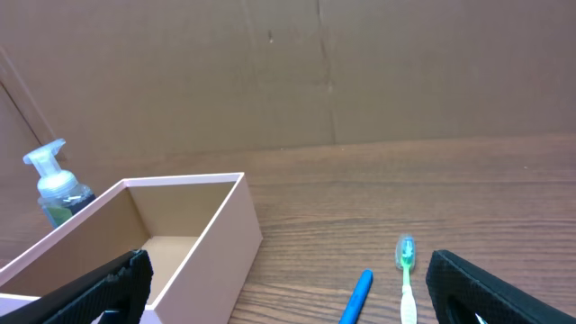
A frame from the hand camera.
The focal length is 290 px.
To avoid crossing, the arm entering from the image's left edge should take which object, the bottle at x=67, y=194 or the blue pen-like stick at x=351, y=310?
the bottle
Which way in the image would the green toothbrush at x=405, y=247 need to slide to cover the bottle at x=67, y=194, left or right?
left
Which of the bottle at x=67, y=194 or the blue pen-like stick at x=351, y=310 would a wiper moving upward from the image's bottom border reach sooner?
the blue pen-like stick
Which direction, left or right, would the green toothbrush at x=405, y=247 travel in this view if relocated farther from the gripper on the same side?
right
